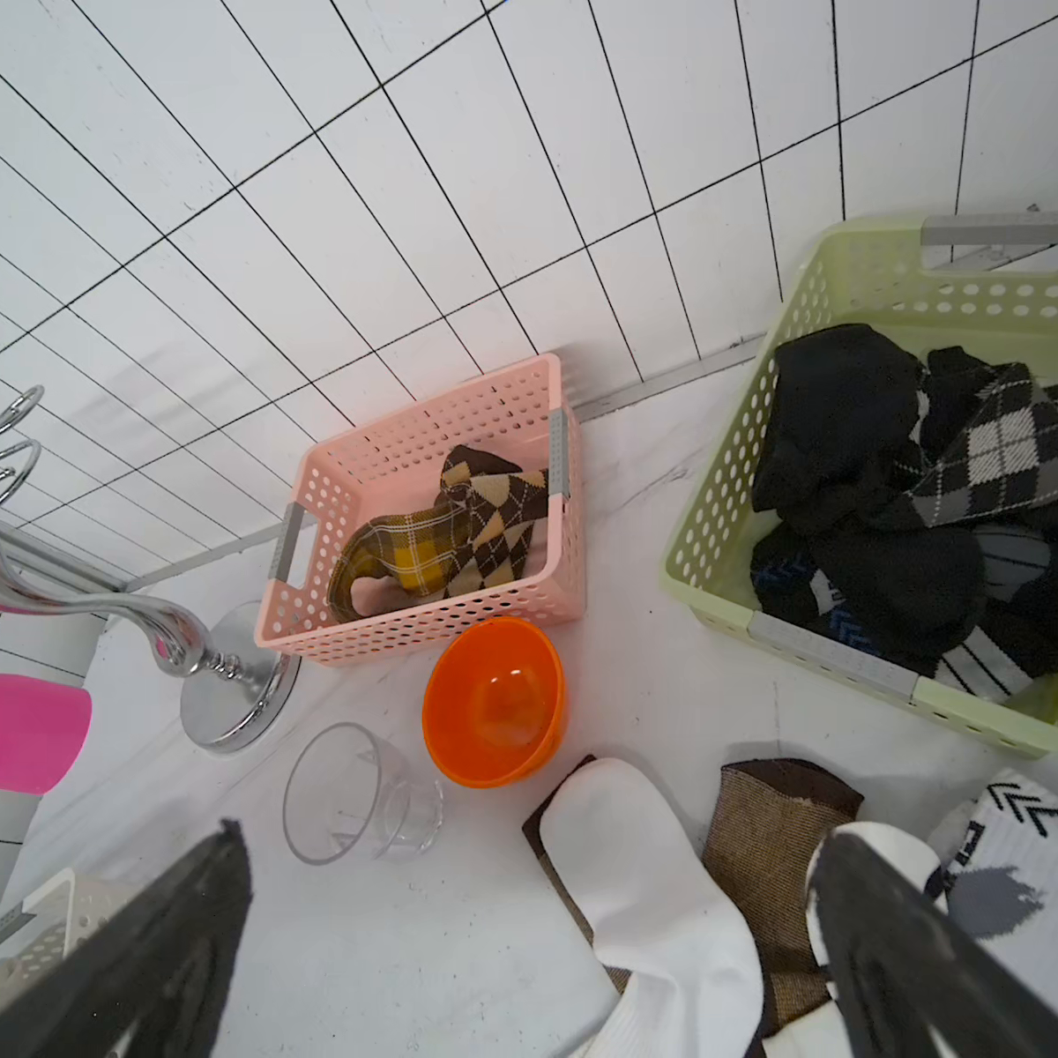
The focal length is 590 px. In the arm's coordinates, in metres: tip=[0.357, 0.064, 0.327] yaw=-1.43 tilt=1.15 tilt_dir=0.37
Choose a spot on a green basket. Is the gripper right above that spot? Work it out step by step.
Green basket: pixel (724, 513)
Going straight down, the gripper lands at: (786, 959)
Error right in the picture ≈ 0.019 m (as if seen from straight overhead; perspective puts the point's pixel left of the landing spot)
Error up in the picture ≈ 0.237 m
Picture right, in the arm's axes = (cos(yaw), sin(yaw)) = (cos(-1.43), sin(-1.43)) = (0.140, -0.990)
Picture up, in the arm's axes = (-sin(yaw), cos(yaw)) = (0.990, 0.140)
Move = error right · picture right + error up · picture up = 0.019 · (0.140, -0.990) + 0.237 · (0.990, 0.140) = (0.237, 0.014) m
Target = tip + move = (0.357, 0.064) + (0.237, 0.014) = (0.594, 0.078) m
Distance to move = √(0.237² + 0.014²) = 0.237 m
Lined up (within 0.02 m)? 0.237 ≥ 0.02, so no
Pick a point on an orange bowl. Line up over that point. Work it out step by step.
Orange bowl: pixel (495, 703)
Going straight down, the gripper lands at: (786, 959)
Error right in the picture ≈ -0.174 m
Error up in the picture ≈ 0.151 m
Picture right, in the arm's axes = (cos(yaw), sin(yaw)) = (cos(-1.43), sin(-1.43)) = (0.140, -0.990)
Picture up, in the arm's axes = (-sin(yaw), cos(yaw)) = (0.990, 0.140)
Move = error right · picture right + error up · picture up = -0.174 · (0.140, -0.990) + 0.151 · (0.990, 0.140) = (0.125, 0.193) m
Target = tip + move = (0.357, 0.064) + (0.125, 0.193) = (0.482, 0.257) m
Distance to move = √(0.125² + 0.193²) = 0.230 m
Already lined up (within 0.02 m)? 0.230 ≥ 0.02, so no
